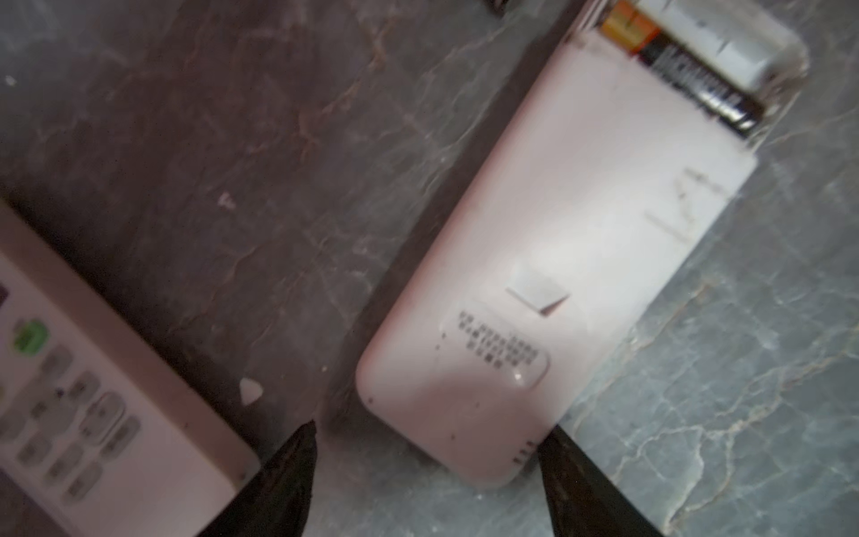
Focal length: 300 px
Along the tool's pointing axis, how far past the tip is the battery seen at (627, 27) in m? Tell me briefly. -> I'd say 0.027m.
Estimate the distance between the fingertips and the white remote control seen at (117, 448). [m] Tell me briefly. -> 0.092m, roughly.
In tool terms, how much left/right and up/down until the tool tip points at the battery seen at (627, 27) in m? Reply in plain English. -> Needs 0.049m to the right and 0.103m up to point at the battery seen at (627, 27).
